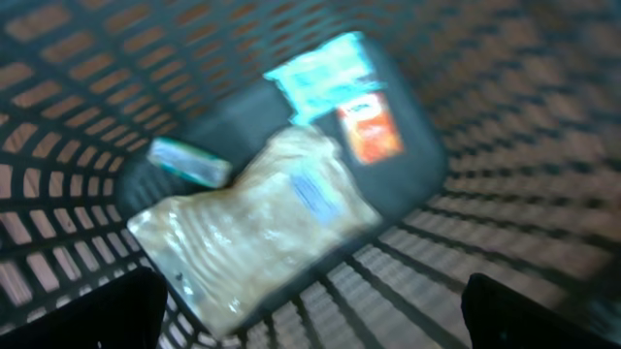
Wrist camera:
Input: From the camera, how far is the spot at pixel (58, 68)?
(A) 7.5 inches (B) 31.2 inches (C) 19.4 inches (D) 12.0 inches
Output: A
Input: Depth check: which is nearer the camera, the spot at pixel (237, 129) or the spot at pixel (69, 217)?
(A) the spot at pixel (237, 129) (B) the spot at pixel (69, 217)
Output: B
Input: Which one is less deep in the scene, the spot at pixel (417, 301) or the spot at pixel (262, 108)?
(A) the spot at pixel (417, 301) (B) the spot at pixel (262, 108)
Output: A
